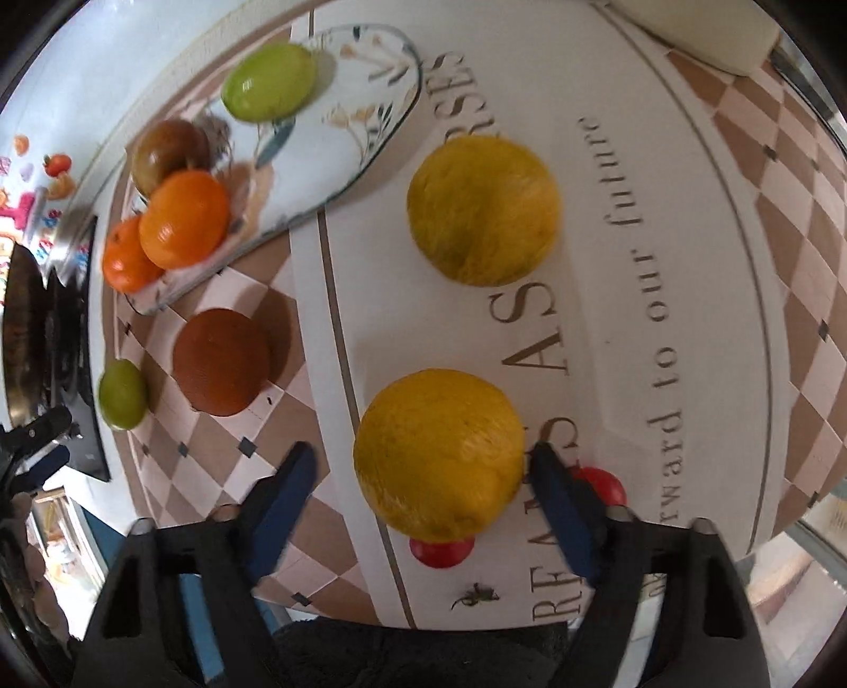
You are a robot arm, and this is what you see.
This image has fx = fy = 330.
Is the lemon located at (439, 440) more than 5 inches in width? Yes or no?
No
What displacement of the yellow fruit located at (483, 206), in camera-frame left/right, up/down and forward/back, would make it coincide with the lemon located at (439, 440)?
0.5 inches to the left, then 2.6 inches down, then 0.1 inches forward
The lemon doesn't move. Which way, right or left, does the fruit plate located at (280, 170) need to travel in the image to reach it?
Right
To head to the fruit plate located at (280, 170), should the lemon move down or up in the image?
Up
